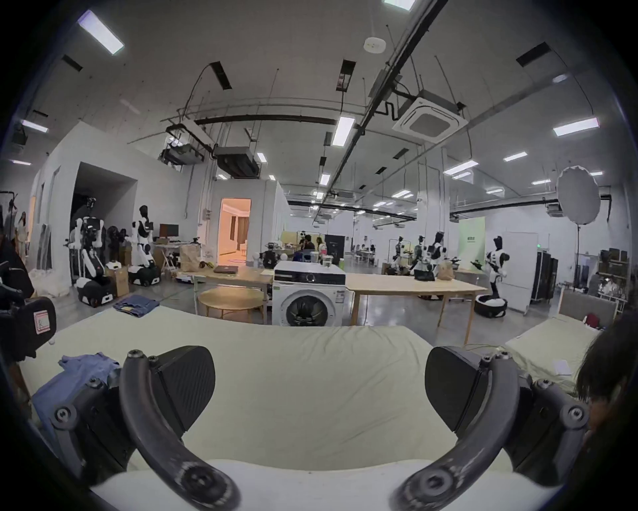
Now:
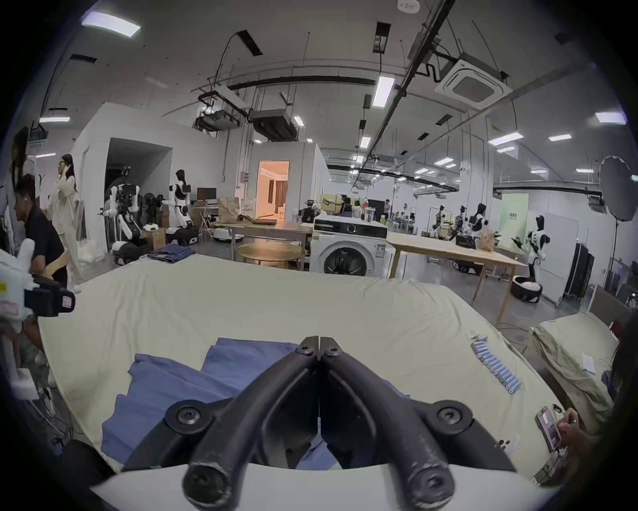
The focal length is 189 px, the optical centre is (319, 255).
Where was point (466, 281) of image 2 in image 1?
[430, 308]
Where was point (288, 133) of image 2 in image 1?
[250, 170]
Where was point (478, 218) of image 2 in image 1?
[437, 246]
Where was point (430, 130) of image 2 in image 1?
[387, 164]
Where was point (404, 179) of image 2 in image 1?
[363, 212]
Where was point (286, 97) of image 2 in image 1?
[250, 133]
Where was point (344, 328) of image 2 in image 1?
[307, 386]
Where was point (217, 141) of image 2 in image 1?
[181, 175]
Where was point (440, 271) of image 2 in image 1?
[404, 301]
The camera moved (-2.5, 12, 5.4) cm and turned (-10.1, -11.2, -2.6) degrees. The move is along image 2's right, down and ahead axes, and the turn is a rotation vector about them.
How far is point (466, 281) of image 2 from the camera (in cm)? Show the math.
In image 1: (430, 308)
Lens distortion: too large to triangulate
Depth by eye ≈ 282.8 cm
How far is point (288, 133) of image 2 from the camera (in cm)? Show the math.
In image 1: (250, 170)
Lens distortion: too large to triangulate
Depth by eye ≈ 514.1 cm
